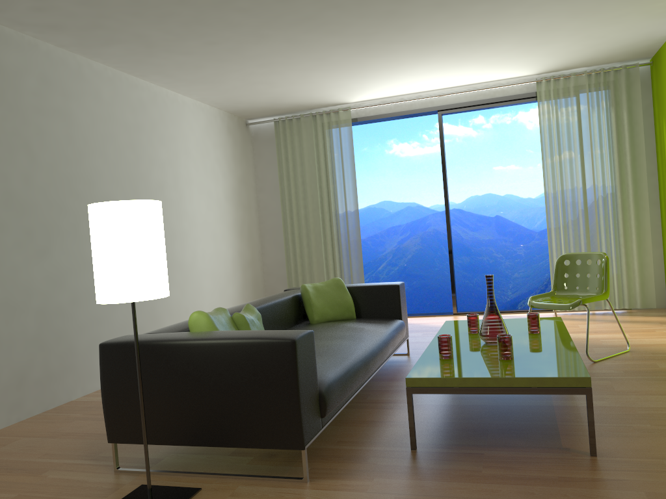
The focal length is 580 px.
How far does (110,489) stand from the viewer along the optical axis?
2.56m

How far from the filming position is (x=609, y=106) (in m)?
6.14

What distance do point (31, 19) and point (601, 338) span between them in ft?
16.2

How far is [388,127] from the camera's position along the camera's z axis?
13.0 metres

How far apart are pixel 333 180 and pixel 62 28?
3686 millimetres

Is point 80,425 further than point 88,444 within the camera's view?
Yes

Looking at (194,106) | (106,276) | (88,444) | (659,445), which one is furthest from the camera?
(194,106)

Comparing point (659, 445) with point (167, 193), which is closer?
point (659, 445)

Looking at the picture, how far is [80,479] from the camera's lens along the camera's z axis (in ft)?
8.88

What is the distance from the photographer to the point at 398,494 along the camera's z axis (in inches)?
89.9

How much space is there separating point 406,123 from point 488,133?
1.80 meters

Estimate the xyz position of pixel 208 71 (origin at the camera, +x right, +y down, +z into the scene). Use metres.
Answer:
(-1.13, -1.62, 5.25)

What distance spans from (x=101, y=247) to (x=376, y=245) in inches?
431

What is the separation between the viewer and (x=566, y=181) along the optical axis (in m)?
6.29

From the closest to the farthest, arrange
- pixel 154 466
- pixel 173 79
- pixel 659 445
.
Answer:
pixel 659 445
pixel 154 466
pixel 173 79

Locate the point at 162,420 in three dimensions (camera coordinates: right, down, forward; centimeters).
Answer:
(-78, 78, 264)

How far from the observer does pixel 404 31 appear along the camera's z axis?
461cm

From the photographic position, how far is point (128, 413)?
2.69 m

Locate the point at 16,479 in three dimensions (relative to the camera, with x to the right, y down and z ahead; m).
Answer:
(-1.52, 1.10, 2.77)

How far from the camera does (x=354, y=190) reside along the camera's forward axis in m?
6.99

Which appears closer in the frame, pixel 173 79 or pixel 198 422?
pixel 198 422

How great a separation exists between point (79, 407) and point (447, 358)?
8.61 feet

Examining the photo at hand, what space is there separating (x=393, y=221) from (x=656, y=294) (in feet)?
23.8
